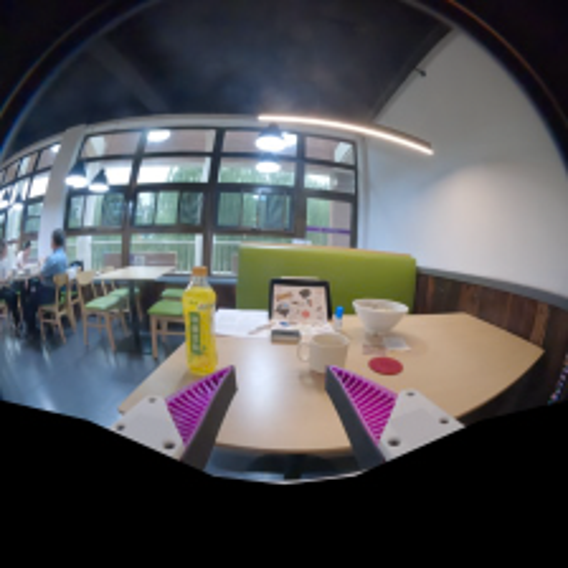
the light wooden table at pixel (457, 356) range from camera (m) ... 0.49
the small white cup at pixel (323, 351) distance from viewpoint (m) ... 0.45
distance from camera to the upright yellow bottle at pixel (201, 323) (m) ... 0.40
the round red coaster at pixel (386, 366) z-depth (m) ... 0.48
distance from camera to the spot at pixel (254, 318) (m) ... 0.85
camera proximity the green upholstered bench at pixel (356, 270) vs the small upright sign card at pixel (297, 303) ... small upright sign card
the spot at pixel (323, 148) range from camera (m) ... 3.15
